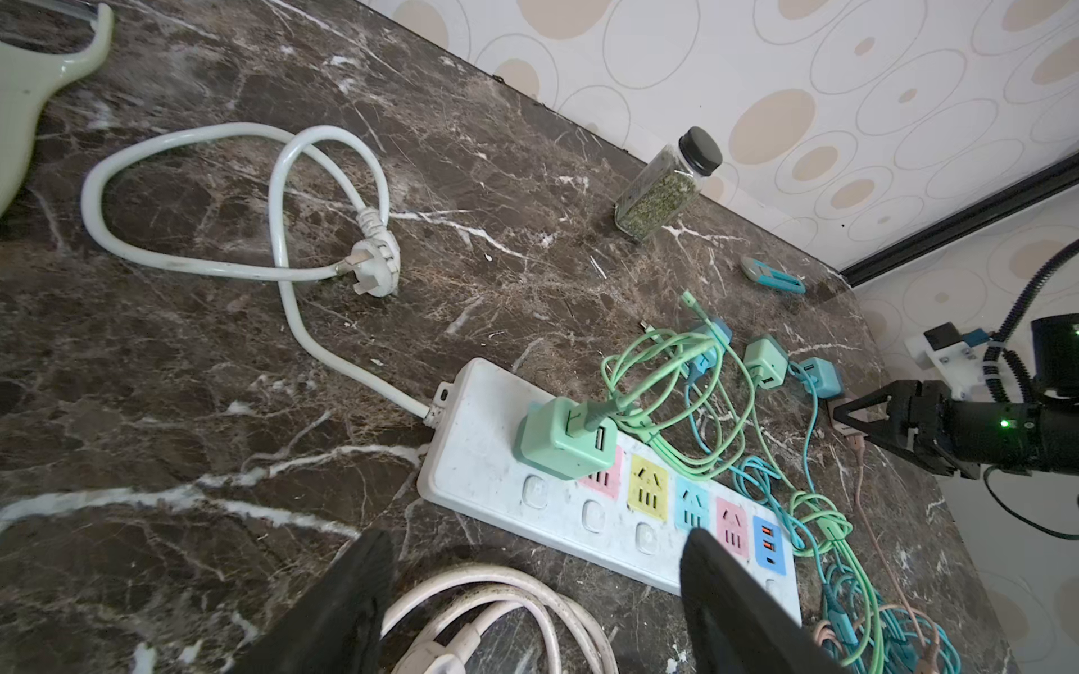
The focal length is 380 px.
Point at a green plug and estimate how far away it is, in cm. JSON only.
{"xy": [563, 437], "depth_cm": 18.6}
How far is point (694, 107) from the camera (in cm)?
48.7
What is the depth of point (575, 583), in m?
0.239
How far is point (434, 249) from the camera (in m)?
0.282
